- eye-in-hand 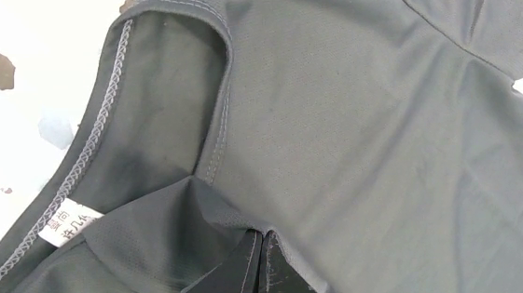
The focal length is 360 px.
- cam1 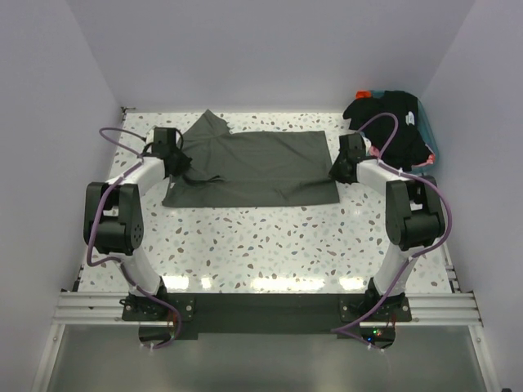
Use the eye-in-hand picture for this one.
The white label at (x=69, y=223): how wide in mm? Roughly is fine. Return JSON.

{"answer_mm": 14}

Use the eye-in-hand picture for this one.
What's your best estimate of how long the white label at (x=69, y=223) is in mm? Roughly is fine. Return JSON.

{"answer_mm": 23}

